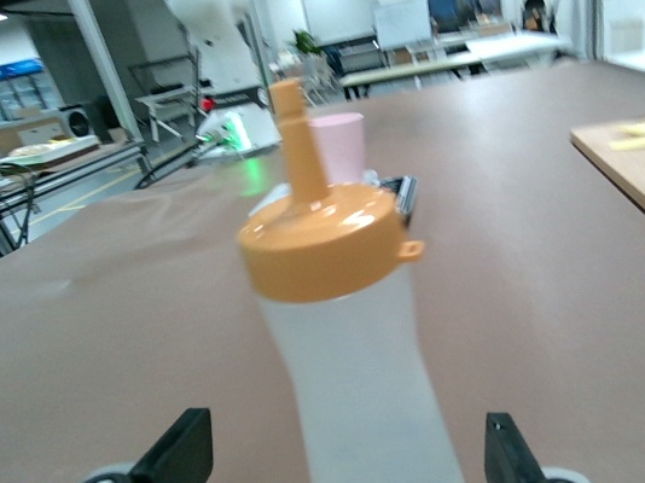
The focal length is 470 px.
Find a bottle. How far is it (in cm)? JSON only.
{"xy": [327, 251], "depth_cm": 12.6}
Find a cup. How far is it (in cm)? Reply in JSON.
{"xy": [338, 133], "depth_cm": 55.2}
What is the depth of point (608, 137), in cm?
66.7
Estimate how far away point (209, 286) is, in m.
0.494
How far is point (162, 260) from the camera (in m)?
0.590
